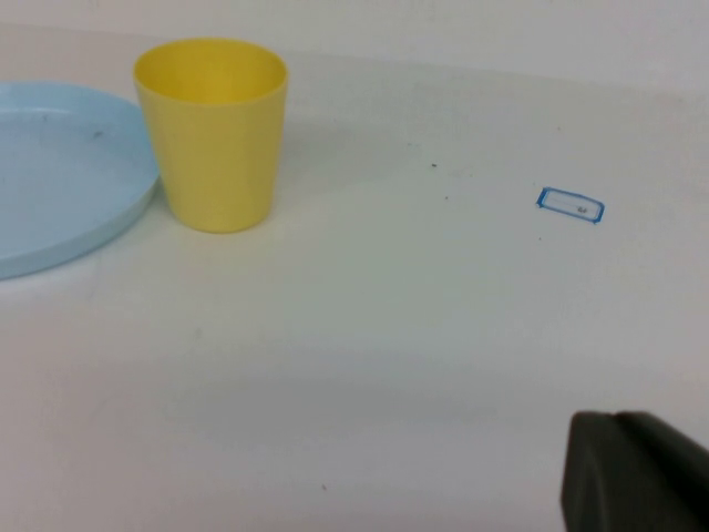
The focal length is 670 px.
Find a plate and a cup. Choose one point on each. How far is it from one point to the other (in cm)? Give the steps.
Plate: at (55, 178), depth ≈ 40.3 cm
Cup: at (213, 133), depth ≈ 32.6 cm
Difference in the image plane ≈ 10.9 cm
Depth difference = 40.3 - 32.6 = 7.7 cm
Total distance = √(difference in the image plane² + depth difference²) = √(10.9² + 7.7²) = 13.3 cm
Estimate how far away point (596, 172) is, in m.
0.447
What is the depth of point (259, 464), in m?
0.273
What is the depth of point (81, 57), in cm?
52.3
